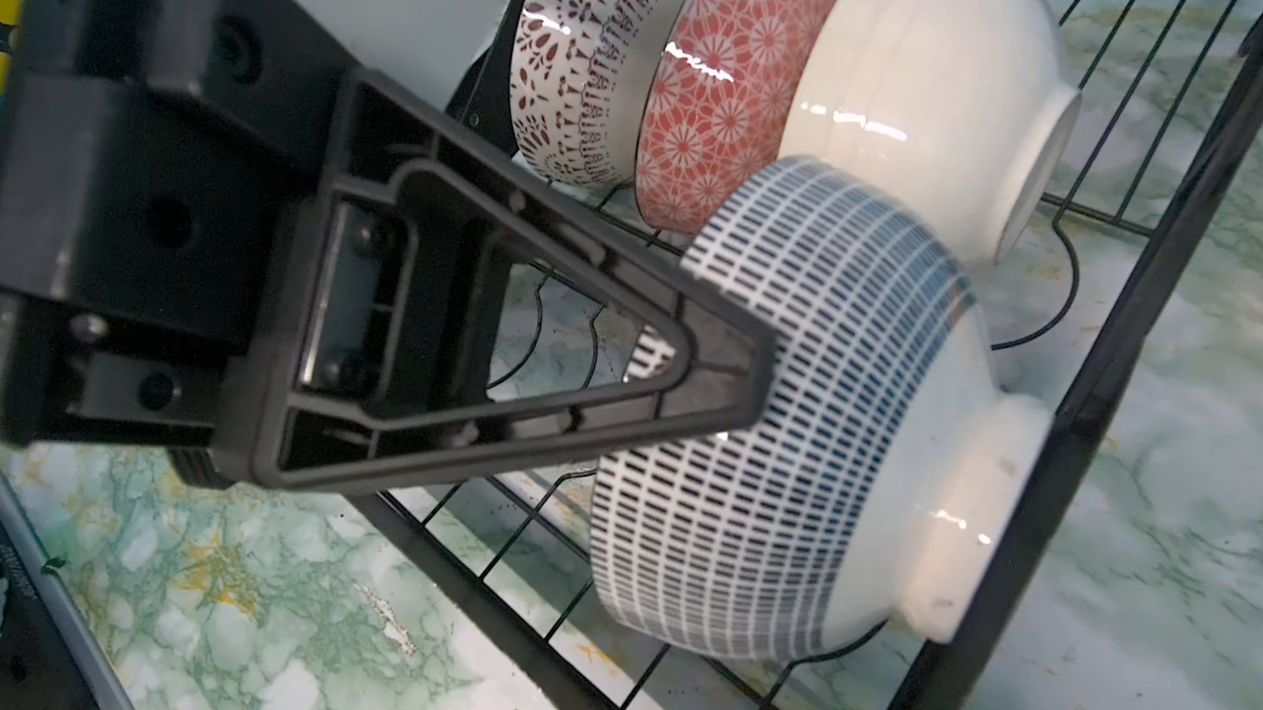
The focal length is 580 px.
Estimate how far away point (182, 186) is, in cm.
8.8
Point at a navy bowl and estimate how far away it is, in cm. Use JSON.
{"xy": [800, 421], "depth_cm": 10.1}
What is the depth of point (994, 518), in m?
0.106
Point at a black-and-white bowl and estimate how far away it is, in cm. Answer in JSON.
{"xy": [573, 66], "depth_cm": 23.3}
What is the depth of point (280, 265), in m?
0.102
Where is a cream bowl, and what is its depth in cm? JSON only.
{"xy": [928, 85], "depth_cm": 16.7}
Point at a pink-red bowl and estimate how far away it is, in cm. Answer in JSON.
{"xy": [725, 75], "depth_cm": 19.5}
